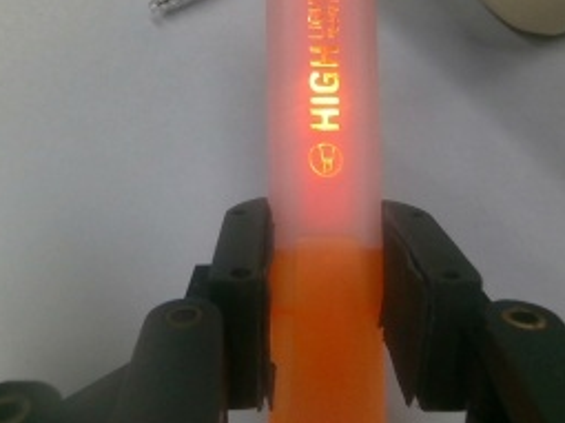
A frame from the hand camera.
If you measured from the camera, would the spot at pixel x=120, y=142 or the highlighter at x=322, y=167 be closer?
Answer: the highlighter at x=322, y=167
Which object has the greater depth, the spot at pixel x=52, y=7 or the spot at pixel x=213, y=153?
Answer: the spot at pixel x=52, y=7
What is the Euclidean distance between the spot at pixel x=295, y=289 and the highlighter at x=322, y=167?
Answer: approximately 0.9 inches
Which is the closer of the two, the spot at pixel x=295, y=289 or the spot at pixel x=393, y=98?
Answer: the spot at pixel x=295, y=289
